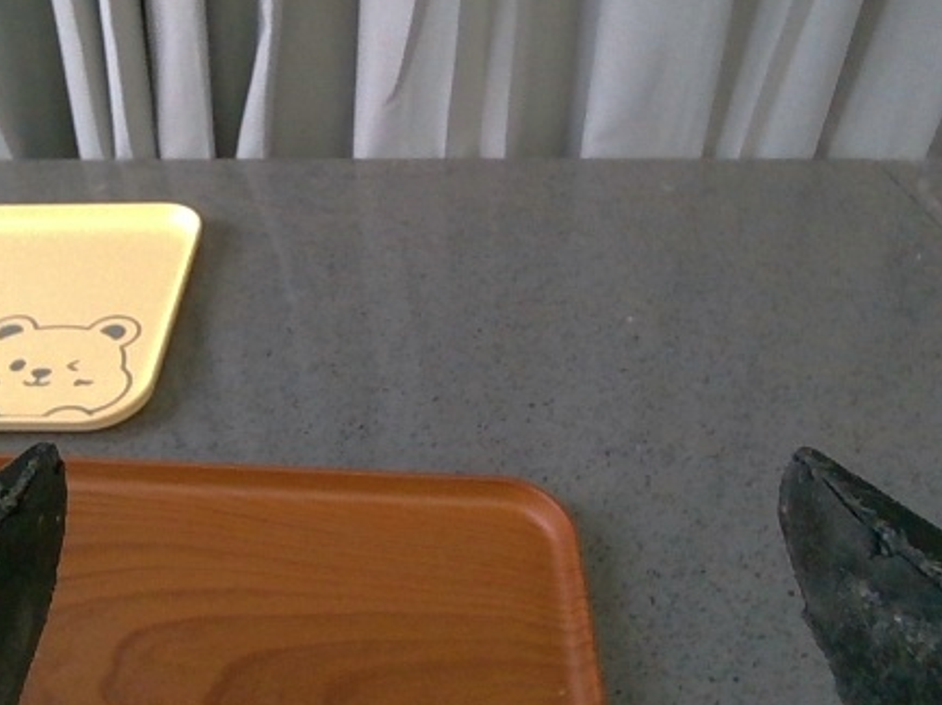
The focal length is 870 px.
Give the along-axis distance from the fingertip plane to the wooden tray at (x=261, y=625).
Close to 0.16 meters.
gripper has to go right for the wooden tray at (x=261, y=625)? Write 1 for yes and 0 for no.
0
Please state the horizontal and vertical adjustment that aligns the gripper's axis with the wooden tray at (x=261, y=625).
Move 0.05 meters left and 0.23 meters down.
